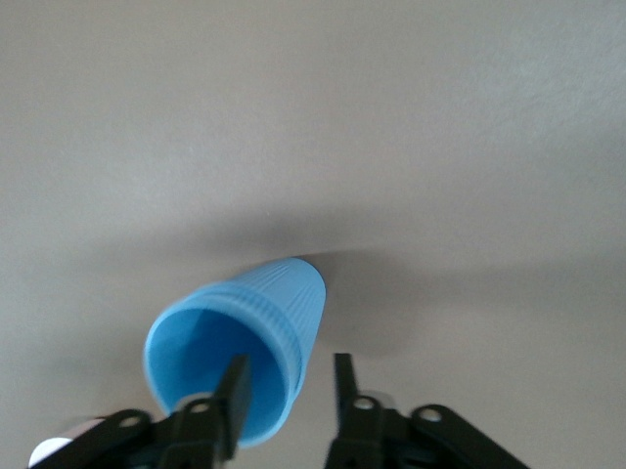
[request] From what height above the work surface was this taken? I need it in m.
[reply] 0.276m.
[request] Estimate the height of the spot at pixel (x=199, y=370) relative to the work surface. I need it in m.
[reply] 0.116m.
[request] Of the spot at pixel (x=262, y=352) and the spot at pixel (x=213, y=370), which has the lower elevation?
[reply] The spot at pixel (x=262, y=352).
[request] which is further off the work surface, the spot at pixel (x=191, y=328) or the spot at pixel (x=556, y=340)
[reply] The spot at pixel (x=191, y=328).
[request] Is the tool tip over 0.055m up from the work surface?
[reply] Yes.
